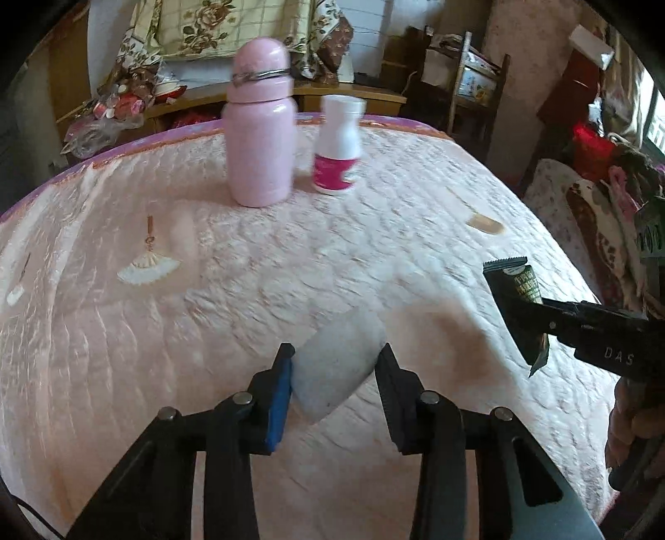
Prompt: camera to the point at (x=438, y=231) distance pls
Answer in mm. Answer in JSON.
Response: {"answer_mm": 255}

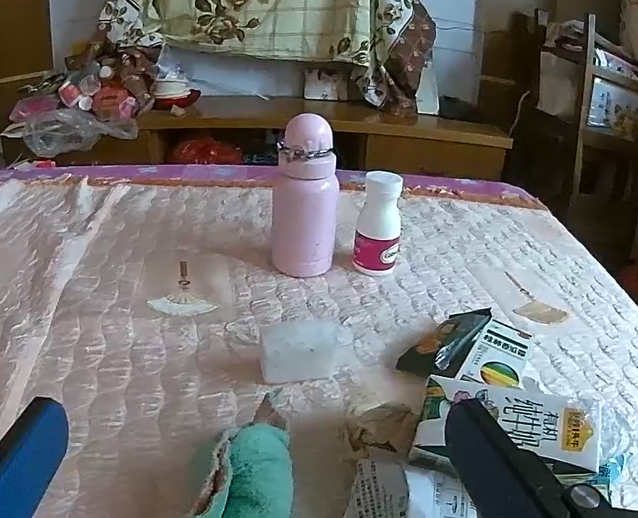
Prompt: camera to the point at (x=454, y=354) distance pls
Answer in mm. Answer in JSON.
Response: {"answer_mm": 341}

